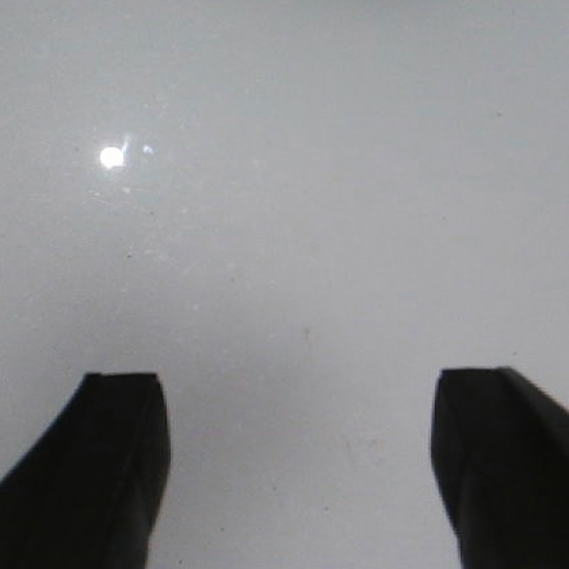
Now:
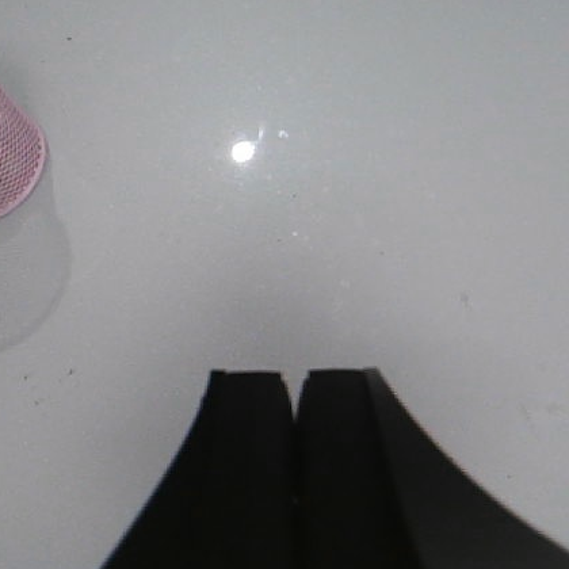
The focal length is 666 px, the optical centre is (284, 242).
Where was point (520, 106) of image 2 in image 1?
[376, 155]
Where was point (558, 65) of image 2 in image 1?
[412, 123]
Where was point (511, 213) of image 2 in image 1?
[356, 254]
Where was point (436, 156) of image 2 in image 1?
[295, 191]
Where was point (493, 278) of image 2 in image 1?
[334, 314]
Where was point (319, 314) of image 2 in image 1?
[162, 335]
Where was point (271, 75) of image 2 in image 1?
[142, 88]
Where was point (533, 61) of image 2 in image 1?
[391, 115]
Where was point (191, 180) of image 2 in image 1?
[44, 183]
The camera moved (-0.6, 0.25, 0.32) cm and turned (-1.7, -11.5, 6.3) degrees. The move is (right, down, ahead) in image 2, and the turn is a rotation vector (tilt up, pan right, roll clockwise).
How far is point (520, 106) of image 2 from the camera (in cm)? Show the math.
Match in image 1: (376, 155)
Lens distortion: small
With the camera's turn undone = (376, 155) rotated by (1.7, 11.5, -6.3) degrees = (507, 112)
Disparity in x = 507 - 520 = -13 px
Pixels from centre = 507 - 284 = 223 px
Depth = (focal length × move right - pixels from centre × move ahead) / disparity = (666 × (-0.6) - 223 × 0.32) / (-13) = (-399.6 - 71.36) / (-13) = -470.96 / (-13) = 36.2 cm
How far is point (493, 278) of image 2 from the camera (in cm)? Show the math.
Match in image 1: (334, 314)
Lens distortion: small
With the camera's turn undone = (334, 314) rotated by (1.7, 11.5, -6.3) degrees = (479, 283)
Disparity in x = 479 - 493 = -14 px
Pixels from centre = 479 - 284 = 195 px
Depth = (focal length × move right - pixels from centre × move ahead) / disparity = (666 × (-0.6) - 195 × 0.32) / (-14) = (-399.6 - 62.4) / (-14) = -462 / (-14) = 33.0 cm
